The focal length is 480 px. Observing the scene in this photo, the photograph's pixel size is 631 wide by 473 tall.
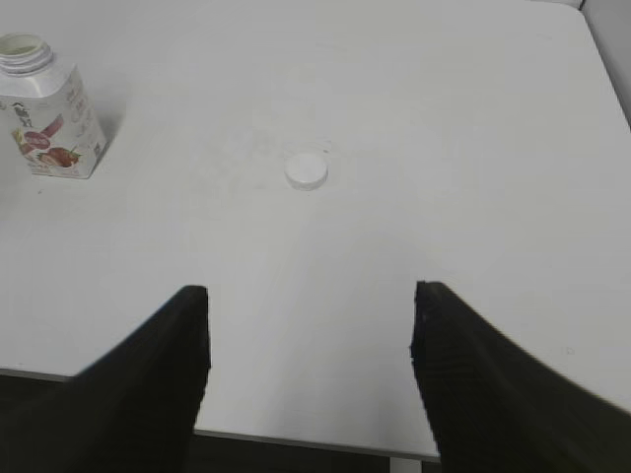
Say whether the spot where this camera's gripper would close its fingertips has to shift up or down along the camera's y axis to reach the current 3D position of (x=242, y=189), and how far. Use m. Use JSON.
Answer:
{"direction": "up", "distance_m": 0.051}

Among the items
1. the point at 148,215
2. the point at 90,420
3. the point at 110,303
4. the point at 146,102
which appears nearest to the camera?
the point at 90,420

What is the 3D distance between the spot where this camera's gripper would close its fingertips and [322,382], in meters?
0.22

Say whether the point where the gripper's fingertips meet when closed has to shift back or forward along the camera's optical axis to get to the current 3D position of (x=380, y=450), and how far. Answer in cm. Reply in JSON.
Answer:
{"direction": "forward", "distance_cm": 17.7}

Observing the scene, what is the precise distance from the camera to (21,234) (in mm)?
383

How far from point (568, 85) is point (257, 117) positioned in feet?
1.06

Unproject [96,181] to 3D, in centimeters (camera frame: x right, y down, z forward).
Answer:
(-19.0, -3.2, 41.7)

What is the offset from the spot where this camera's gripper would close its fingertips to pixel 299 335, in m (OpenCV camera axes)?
(-0.012, 0.057, 0.221)

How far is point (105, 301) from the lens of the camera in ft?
1.16

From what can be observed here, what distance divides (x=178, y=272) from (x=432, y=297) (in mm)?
293

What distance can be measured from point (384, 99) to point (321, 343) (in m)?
0.27

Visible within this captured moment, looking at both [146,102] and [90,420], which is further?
[146,102]

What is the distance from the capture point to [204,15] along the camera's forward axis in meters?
0.56

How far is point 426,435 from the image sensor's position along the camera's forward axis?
30.2 centimetres

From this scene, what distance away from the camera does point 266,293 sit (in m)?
0.36

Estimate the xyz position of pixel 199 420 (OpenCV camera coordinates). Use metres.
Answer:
(-0.075, 0.127, 0.306)

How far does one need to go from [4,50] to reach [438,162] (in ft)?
1.16

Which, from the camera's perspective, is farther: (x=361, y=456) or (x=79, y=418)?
(x=361, y=456)

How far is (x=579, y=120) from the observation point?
0.47 metres

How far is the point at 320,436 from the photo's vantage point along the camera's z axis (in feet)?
0.99

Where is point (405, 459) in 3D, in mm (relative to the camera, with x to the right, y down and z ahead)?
(54, 149, 302)

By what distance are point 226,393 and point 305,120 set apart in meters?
0.26

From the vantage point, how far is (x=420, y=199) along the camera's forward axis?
41.7 cm

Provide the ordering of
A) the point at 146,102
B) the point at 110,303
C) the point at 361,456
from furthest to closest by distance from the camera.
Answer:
the point at 146,102 > the point at 110,303 > the point at 361,456

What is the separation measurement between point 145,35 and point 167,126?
147mm

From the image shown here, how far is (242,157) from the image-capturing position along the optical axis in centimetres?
44.1

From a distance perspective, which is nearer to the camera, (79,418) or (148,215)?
(79,418)
